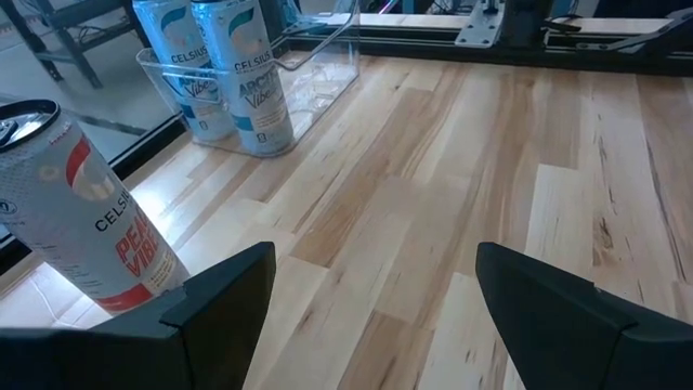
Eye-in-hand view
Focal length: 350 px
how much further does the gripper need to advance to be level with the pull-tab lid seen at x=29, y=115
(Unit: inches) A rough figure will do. 3
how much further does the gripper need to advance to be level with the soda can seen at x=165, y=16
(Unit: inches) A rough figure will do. 10
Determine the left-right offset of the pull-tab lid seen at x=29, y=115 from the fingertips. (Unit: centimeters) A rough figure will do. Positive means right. -18
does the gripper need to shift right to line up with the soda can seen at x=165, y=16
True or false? False
